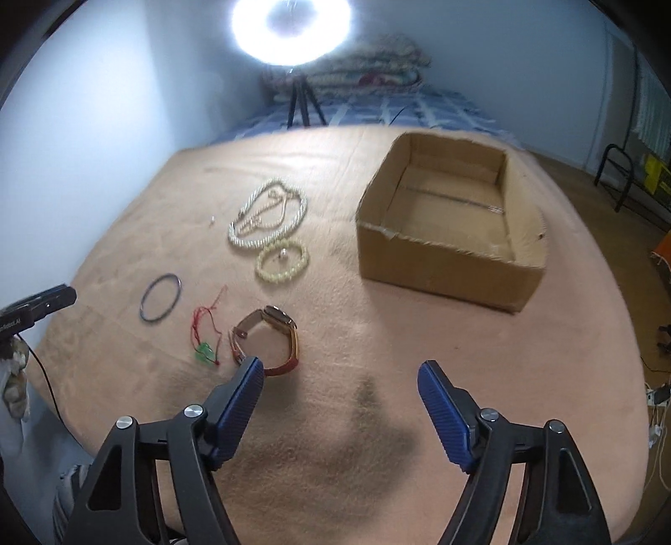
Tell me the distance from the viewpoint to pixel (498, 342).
0.188 meters
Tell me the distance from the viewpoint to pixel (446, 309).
0.215 meters
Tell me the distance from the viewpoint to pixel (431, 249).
0.177 meters
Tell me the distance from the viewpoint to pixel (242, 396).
0.085 meters
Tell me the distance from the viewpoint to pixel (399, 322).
0.213 meters
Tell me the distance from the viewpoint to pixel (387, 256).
0.206 meters
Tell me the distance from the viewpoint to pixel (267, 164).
0.446 meters
